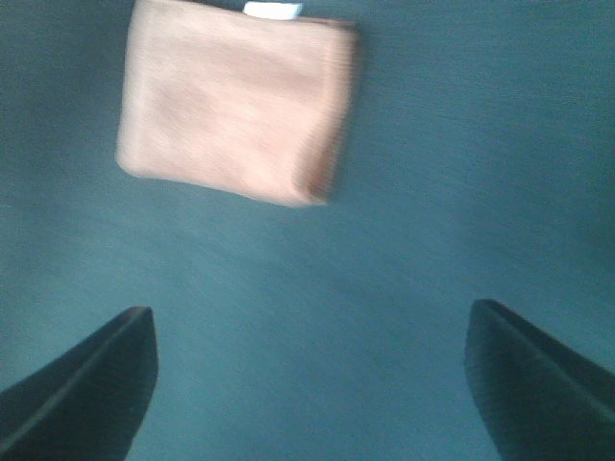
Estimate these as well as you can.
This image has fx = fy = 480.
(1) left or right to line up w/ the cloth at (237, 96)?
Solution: I'd say left.
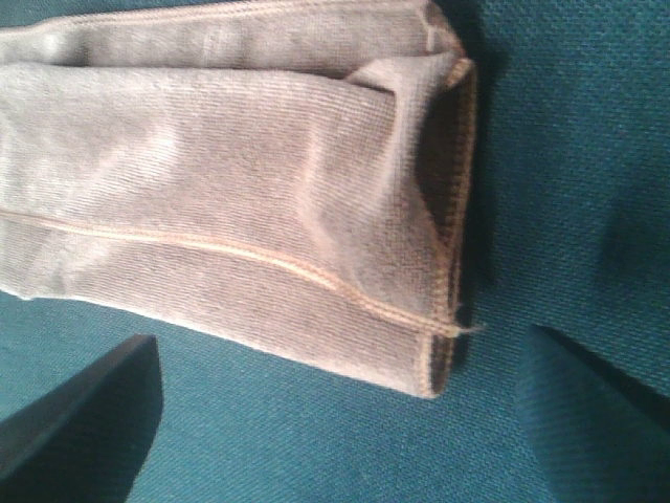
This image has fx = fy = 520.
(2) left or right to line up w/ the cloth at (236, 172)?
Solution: I'd say left.
